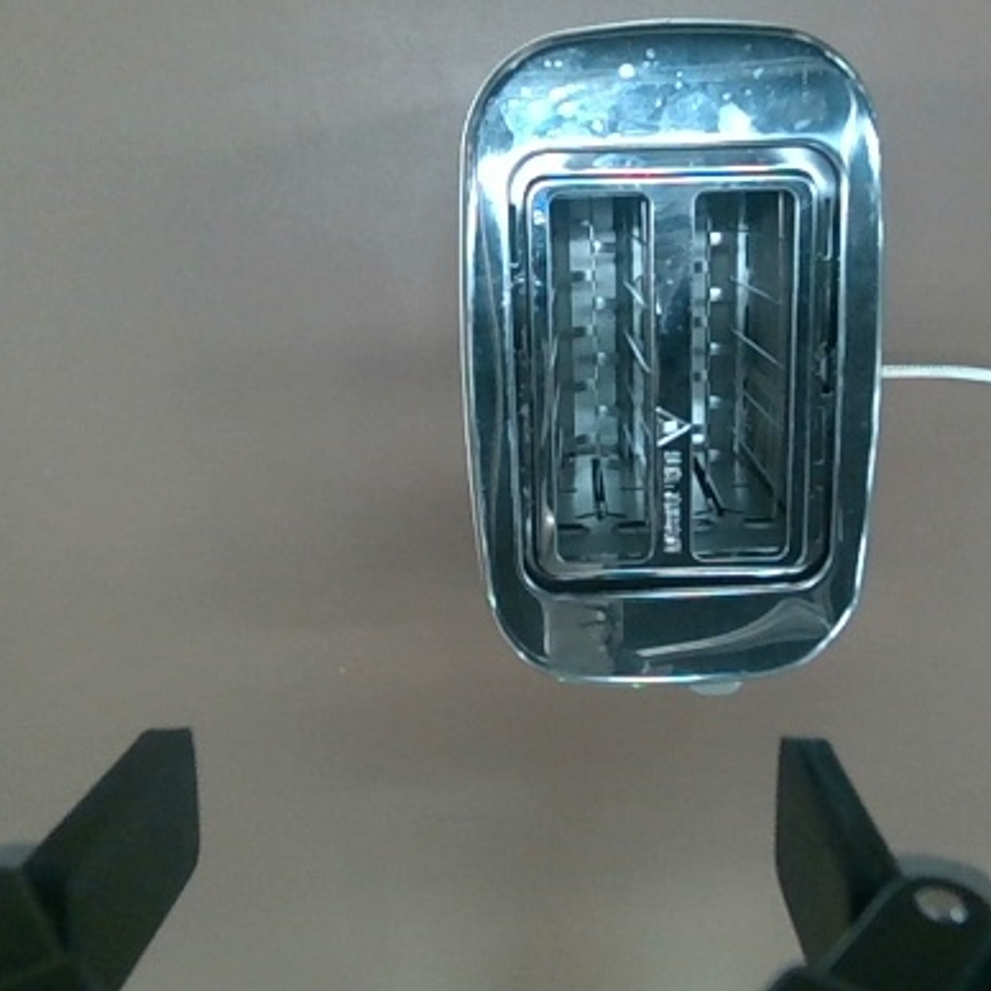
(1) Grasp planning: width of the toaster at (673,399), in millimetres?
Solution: 155 mm
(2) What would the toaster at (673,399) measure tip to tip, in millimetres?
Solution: 248 mm
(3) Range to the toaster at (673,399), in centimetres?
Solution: 36.9 cm
